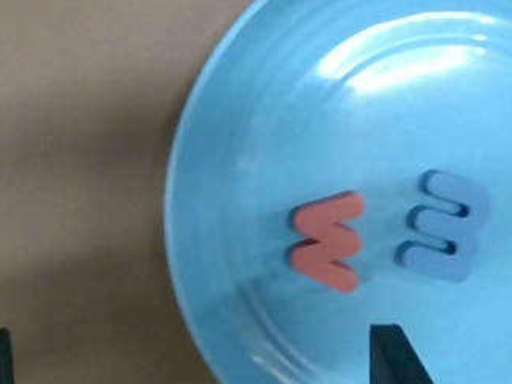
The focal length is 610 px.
L/R of the red letter @ (x=326, y=240) w.r.t. gripper	Right.
the blue letter @ (x=443, y=226) in-plane gripper correction	8.5 cm to the right / 1.5 cm up.
TCP to the red letter @ (x=326, y=240) along tool axis	5.0 cm.
